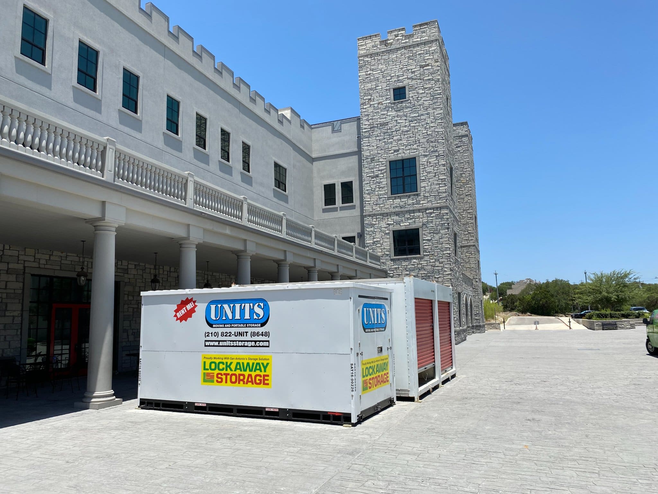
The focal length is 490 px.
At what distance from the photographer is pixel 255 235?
17344 mm

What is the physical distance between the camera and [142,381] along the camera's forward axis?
1111 centimetres

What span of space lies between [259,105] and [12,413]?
67.3ft

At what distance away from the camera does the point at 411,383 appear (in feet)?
38.2

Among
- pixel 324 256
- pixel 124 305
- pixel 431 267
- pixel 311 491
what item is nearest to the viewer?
pixel 311 491

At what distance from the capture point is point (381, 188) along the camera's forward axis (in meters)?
34.3

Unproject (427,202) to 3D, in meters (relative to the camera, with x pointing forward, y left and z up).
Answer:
(33.31, -6.68, 3.03)

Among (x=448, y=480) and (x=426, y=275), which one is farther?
(x=426, y=275)

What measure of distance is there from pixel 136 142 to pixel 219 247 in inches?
215

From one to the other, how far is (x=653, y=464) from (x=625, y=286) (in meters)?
54.5

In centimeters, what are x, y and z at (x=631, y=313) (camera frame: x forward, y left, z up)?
(4844, -2994, -660)

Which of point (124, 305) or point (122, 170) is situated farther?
point (124, 305)

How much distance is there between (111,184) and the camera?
1092cm

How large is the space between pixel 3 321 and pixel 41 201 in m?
7.10

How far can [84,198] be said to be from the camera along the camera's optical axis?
10.6 meters

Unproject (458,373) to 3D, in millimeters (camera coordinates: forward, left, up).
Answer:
(16891, -4464, -4375)

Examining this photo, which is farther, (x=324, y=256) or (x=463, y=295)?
(x=463, y=295)

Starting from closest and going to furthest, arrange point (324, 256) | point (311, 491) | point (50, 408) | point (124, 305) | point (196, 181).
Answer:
point (311, 491), point (50, 408), point (196, 181), point (124, 305), point (324, 256)

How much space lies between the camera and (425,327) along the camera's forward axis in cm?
1319

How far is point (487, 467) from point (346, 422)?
337 centimetres

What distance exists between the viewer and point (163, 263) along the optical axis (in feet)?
67.4

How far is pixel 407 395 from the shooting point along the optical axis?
459 inches

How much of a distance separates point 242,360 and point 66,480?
454 cm
